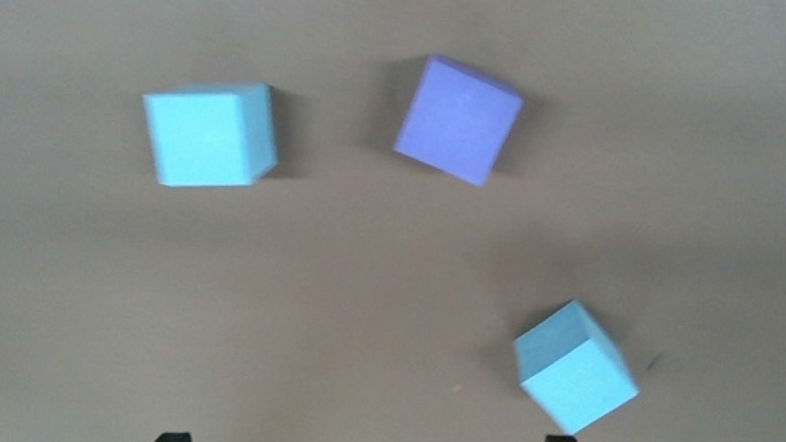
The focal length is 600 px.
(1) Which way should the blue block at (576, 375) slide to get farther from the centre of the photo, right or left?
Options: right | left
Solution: right
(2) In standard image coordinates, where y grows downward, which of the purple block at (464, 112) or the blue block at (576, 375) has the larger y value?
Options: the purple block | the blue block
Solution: the blue block
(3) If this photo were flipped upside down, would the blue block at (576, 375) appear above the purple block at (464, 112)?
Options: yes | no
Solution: yes
